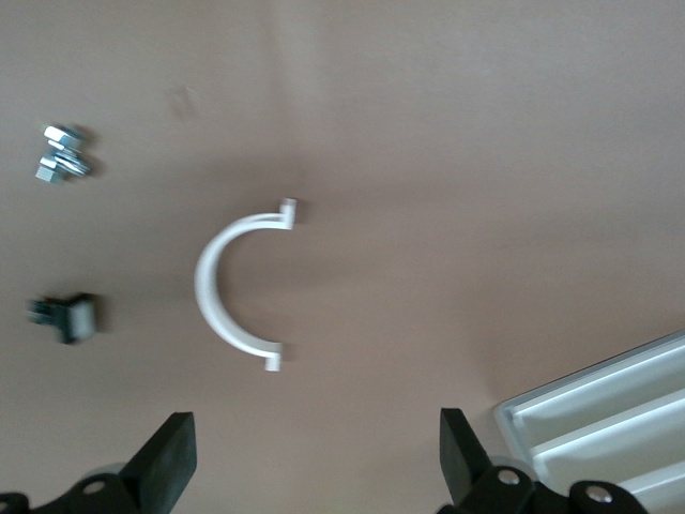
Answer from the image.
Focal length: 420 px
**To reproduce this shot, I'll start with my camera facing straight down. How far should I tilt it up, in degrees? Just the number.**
19

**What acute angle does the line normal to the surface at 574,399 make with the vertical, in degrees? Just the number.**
19

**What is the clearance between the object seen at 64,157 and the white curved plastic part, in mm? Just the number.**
134

